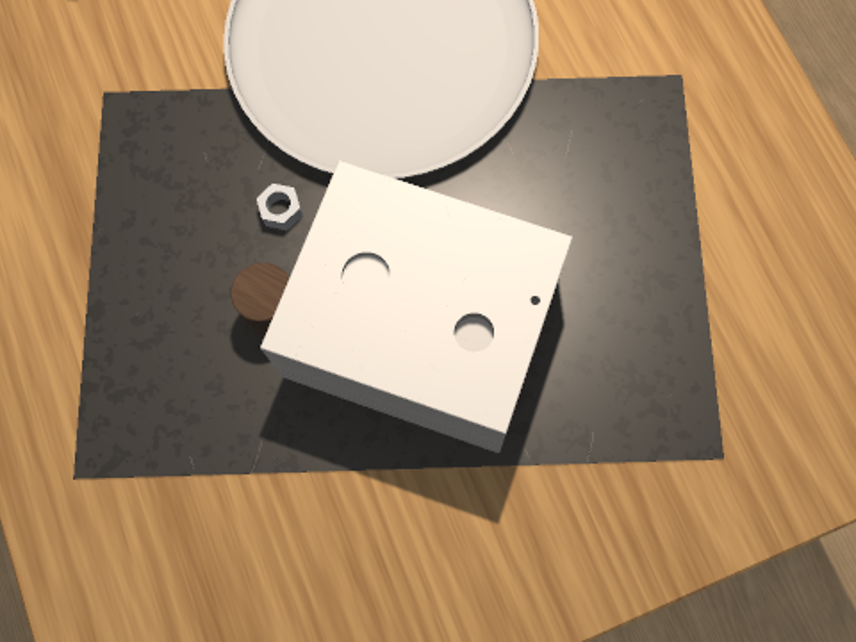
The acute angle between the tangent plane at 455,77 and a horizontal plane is 0 degrees.
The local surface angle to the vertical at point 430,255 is 90 degrees.
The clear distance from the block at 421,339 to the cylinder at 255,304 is 5 mm.
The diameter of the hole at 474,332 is 23 mm.
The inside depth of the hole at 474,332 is 9 mm.
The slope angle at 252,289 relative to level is 0 degrees.
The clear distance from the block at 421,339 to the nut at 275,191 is 30 mm.
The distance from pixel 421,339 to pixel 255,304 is 113 mm.
